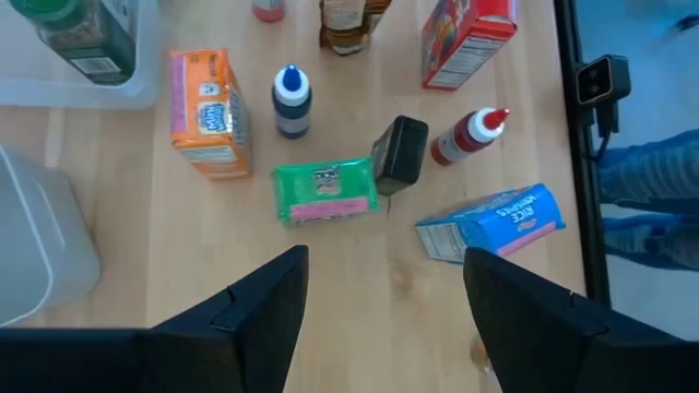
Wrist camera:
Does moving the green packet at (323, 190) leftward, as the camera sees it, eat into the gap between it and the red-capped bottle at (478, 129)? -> no
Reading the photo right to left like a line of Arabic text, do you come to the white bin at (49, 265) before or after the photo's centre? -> after
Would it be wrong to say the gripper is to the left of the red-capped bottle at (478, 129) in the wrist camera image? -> no
